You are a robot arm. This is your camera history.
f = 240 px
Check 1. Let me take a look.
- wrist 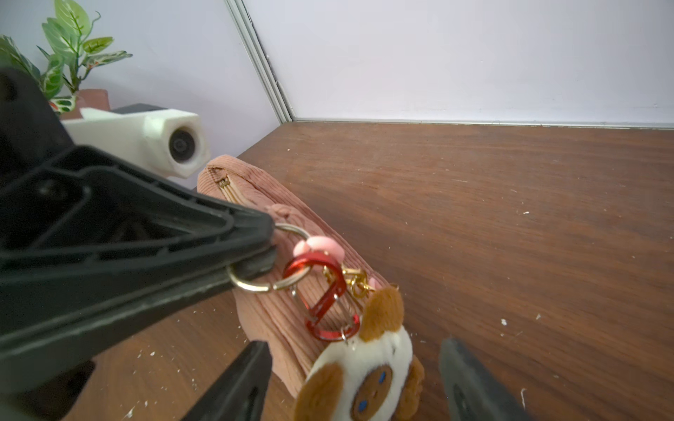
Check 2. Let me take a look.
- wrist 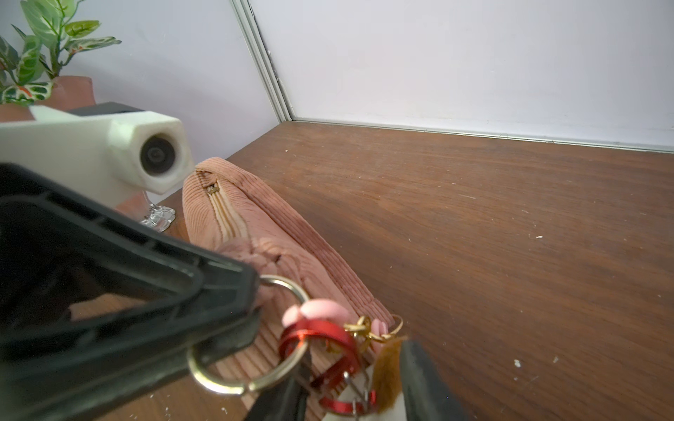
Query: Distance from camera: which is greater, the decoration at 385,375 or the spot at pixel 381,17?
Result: the spot at pixel 381,17
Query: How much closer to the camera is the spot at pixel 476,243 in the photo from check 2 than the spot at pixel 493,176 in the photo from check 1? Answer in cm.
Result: 7.2 centimeters
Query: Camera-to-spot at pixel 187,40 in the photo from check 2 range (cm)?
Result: about 54.8 centimeters
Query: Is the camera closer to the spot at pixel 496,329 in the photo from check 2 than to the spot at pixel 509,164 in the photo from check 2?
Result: yes
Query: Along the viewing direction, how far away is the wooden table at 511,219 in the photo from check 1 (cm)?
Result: about 27.9 centimeters
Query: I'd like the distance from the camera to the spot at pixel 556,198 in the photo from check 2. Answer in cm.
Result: about 28.7 centimeters
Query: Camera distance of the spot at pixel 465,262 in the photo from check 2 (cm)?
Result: about 25.8 centimeters
